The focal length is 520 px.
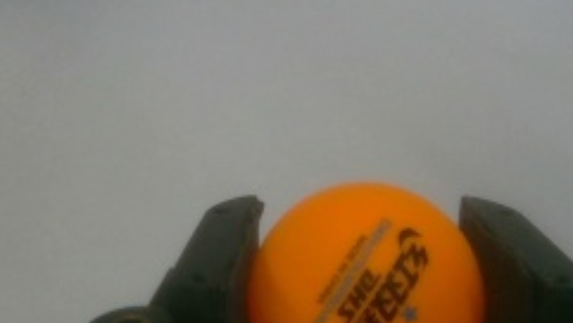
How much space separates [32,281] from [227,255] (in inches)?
4.98

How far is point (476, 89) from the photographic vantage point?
211mm

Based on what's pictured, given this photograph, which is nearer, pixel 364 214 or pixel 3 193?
pixel 364 214

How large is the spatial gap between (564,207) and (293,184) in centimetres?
9.5

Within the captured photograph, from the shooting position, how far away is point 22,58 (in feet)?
0.82

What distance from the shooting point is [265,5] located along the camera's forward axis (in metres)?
0.26

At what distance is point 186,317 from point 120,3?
0.23 m

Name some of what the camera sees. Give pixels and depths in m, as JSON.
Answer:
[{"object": "orange ping-pong ball", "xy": [364, 298], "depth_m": 0.074}]

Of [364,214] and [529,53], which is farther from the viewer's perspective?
[529,53]

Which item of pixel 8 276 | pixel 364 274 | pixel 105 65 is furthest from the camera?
pixel 105 65

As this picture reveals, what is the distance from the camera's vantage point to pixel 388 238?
0.255 ft

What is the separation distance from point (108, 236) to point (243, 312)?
0.12m

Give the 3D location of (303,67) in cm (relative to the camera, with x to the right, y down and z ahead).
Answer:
(0.8, -4.0, 22.8)

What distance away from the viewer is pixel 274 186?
7.49 inches

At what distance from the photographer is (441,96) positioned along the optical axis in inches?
8.27

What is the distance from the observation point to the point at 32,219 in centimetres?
19.2

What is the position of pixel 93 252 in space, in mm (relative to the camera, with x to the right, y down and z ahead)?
(-66, 32, 180)

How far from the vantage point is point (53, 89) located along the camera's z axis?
235 mm
